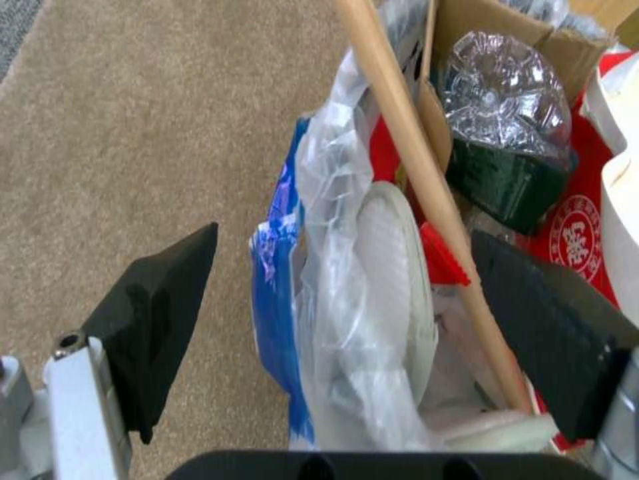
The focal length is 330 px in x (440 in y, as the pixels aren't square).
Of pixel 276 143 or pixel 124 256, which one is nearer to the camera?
pixel 124 256

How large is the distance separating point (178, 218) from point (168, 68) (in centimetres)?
15.1

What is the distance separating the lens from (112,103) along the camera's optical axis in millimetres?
375

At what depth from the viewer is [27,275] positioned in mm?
310

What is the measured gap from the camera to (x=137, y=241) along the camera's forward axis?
1.140ft

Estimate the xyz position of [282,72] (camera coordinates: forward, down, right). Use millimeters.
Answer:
(446, -173, -50)

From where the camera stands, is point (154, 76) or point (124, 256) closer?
point (124, 256)

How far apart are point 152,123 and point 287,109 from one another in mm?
165

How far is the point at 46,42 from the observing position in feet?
1.218

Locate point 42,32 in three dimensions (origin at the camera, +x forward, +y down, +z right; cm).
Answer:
(37.3, -18.0, -31.9)

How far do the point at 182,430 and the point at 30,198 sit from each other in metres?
0.233

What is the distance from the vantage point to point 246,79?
0.430 meters

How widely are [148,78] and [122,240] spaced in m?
0.156

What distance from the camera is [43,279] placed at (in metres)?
0.314

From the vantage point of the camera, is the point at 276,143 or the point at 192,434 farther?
the point at 276,143

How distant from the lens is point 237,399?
335 mm

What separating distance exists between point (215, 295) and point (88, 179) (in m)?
0.165

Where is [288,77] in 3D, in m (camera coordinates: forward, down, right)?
(0.446, -0.168, -0.042)

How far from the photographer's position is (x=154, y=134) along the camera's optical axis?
38.0 cm

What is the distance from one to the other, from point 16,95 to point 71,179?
9.1 cm

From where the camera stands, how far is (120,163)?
1.188ft
